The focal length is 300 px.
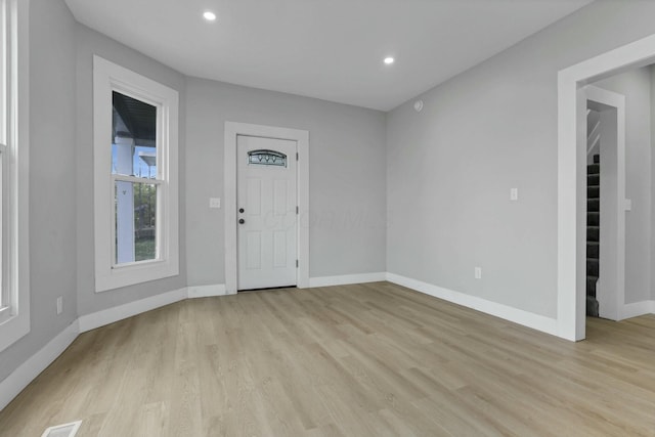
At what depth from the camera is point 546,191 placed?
2605mm

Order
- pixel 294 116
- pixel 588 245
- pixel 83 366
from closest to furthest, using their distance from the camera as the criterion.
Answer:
pixel 83 366 < pixel 588 245 < pixel 294 116

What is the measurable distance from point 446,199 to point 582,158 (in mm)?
1396

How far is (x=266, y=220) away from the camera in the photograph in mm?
4055

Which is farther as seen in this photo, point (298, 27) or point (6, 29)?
point (298, 27)

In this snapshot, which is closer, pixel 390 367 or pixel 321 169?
pixel 390 367

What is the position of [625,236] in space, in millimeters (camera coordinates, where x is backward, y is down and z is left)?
(-2957, 180, -2914)

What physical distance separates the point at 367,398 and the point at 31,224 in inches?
88.7

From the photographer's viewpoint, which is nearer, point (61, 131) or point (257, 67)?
point (61, 131)

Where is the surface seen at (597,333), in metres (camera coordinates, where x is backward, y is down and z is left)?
(-2.58, 0.98, -2.30)

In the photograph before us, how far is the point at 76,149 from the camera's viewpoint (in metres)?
2.52

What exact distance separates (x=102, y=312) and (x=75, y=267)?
504mm

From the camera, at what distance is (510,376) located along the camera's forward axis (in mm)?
1891

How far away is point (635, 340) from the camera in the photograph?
2.42m

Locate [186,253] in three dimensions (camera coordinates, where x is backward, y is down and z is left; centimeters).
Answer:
(-359, 41, 167)

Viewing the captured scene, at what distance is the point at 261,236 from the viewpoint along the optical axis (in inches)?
159

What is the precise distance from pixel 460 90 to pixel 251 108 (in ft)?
8.30

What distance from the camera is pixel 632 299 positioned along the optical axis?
3008 millimetres

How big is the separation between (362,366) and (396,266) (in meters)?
2.64

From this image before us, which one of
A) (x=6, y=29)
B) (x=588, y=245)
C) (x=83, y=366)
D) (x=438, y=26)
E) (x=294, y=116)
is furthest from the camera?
(x=294, y=116)

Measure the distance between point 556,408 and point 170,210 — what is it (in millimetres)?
3614

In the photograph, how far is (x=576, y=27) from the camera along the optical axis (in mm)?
2389

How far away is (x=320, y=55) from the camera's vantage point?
121 inches
